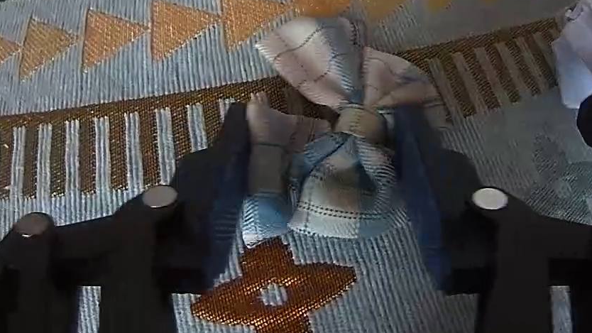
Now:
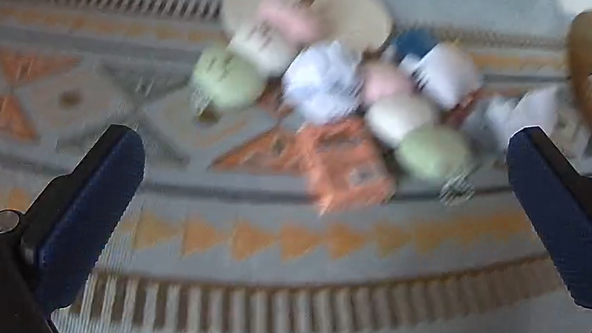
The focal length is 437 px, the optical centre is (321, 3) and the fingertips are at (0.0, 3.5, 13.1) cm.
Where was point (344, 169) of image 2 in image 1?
out of view
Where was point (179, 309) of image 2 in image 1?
[82, 154]
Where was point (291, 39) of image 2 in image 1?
out of view
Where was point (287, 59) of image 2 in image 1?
out of view
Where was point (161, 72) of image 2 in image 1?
out of view
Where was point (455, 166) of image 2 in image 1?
out of view
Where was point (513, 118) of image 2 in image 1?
out of view
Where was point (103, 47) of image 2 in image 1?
out of view
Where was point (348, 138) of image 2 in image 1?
out of view
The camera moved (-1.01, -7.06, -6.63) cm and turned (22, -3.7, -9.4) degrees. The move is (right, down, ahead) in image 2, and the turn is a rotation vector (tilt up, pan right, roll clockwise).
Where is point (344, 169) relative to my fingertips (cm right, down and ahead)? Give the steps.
Same point in image 1: out of view, so can't triangulate
Estimated depth ≈ 24.4 cm
Right of the camera ≈ 1.3 cm
Down from the camera ≈ 9.8 cm
Offset = (right, down, depth) − fingertips = (1.3, 9.8, 24.4) − (0.0, 3.5, 13.1) = (1.3, 6.3, 11.3) cm
If I closed now, would that point be between the fingertips? no
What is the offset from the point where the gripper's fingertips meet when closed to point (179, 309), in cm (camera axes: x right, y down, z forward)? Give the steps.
Same point in image 1: (82, 154)
Lens distortion: noticeable, but triangulation still works here
Without the rotation = (82, 154) rotated by (-22, 3.7, 9.4) degrees = (30, 318)
Disparity in x = 30 − 179 = -149 px
Pixels from centre = 30 − 321 = -291 px
Depth = (focal length × move right − pixels from centre × move ahead) ÷ disparity = (437 × (-1.01) − (-291) × (-6.63)) ÷ (-149) = (-441.37 − 1929.33) ÷ (-149) = -2370.7 ÷ (-149) = 15.9 cm
Right of the camera ≈ -6.6 cm
Down from the camera ≈ 14.2 cm
Offset = (right, down, depth) − fingertips = (-6.6, 14.2, 15.9) − (0.0, 3.5, 13.1) = (-6.6, 10.7, 2.8) cm
If I closed now, would that point be between the fingertips? no
